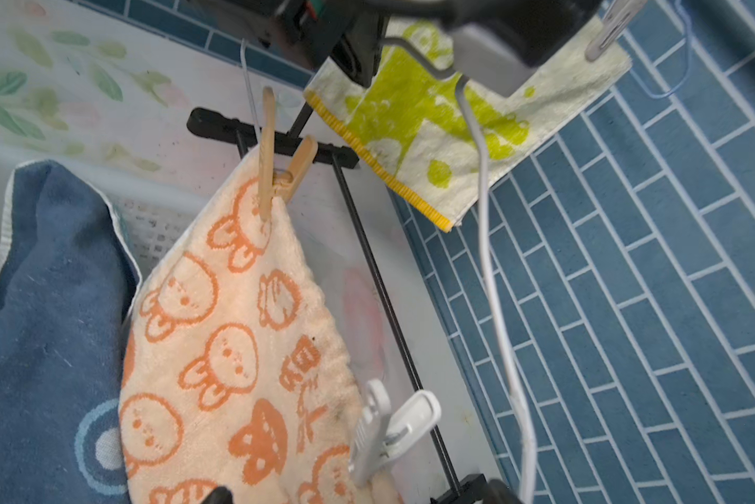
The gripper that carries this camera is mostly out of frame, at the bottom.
### Is the white clothespin @ x=391, y=442 to your left, gripper-wise?
no

### How far must the end effector move forward until its tips are level with the orange-cream terry towel @ x=240, y=407, in inches? Roughly is fine. Digits only.
5

### The gripper needs to line up with the orange-cream terry towel @ x=240, y=407; what side-to-side move does that take, in inches? Roughly is fine. Digits only. Count left as positive.
+3

